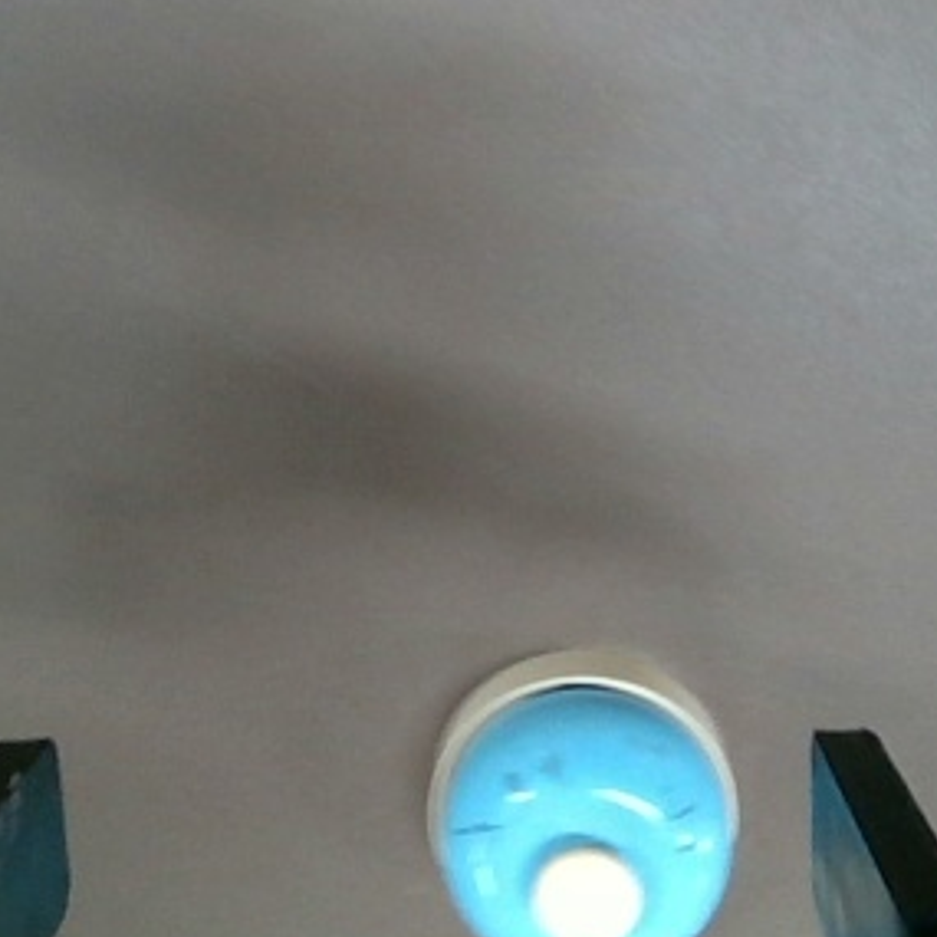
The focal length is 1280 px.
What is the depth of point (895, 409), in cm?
26.2
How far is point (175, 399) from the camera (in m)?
0.266
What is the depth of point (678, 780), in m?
0.246
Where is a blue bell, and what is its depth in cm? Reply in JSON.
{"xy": [580, 856], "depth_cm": 23.7}
